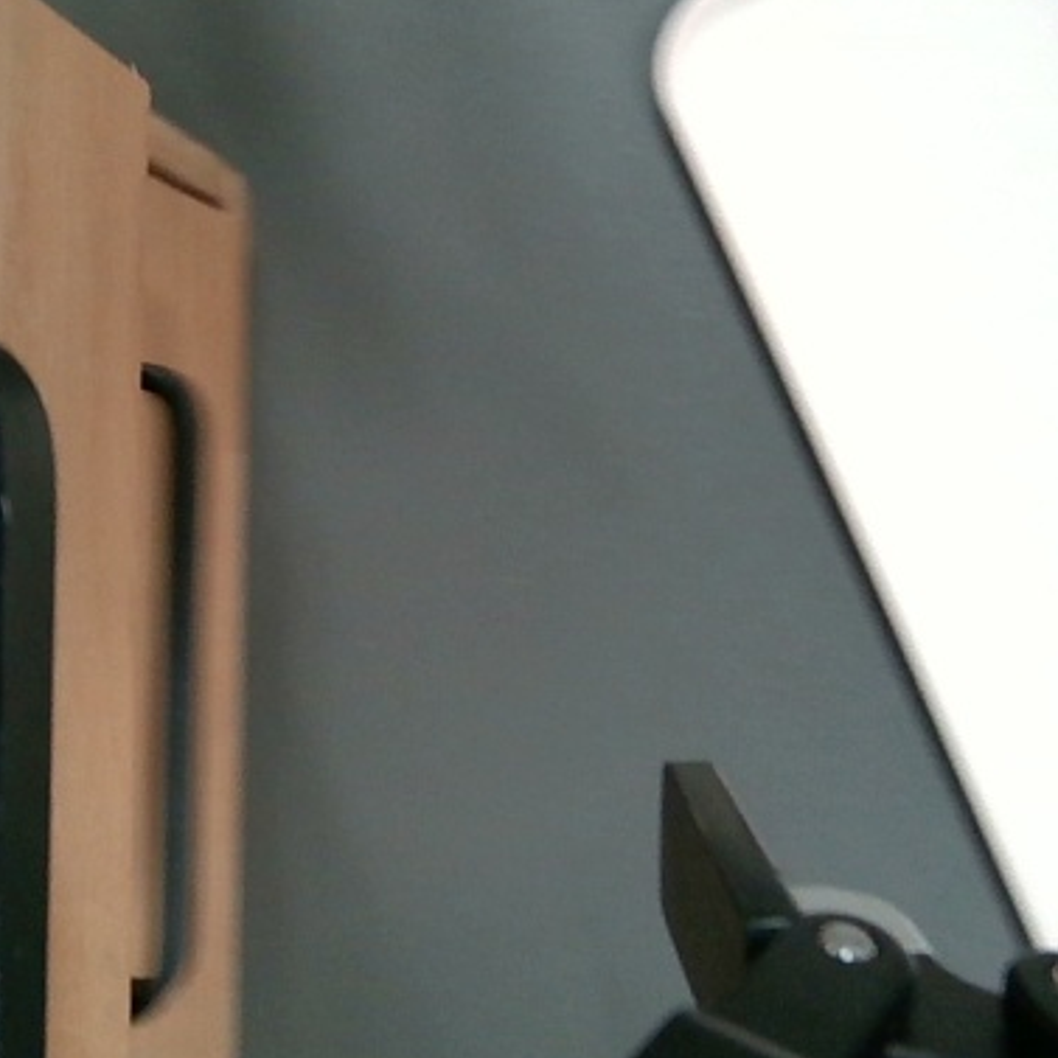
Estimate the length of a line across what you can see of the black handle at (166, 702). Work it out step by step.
Real size ≈ 16.3 cm
Edges: (163, 995), (171, 372)
Size in pixels = √((171 − 163)² + (995 − 372)²) = 623 px
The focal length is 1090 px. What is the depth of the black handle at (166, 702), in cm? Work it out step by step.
Depth = focal length × real size / size in pixels = 1090 × 16.3 / 623 = 28.5 cm
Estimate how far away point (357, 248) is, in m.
0.39
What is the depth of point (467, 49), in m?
0.38
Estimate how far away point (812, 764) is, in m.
0.36
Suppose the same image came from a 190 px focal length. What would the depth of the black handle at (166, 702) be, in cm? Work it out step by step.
Depth = focal length × real size / size in pixels = 190 × 16.3 / 623 = 5.0 cm
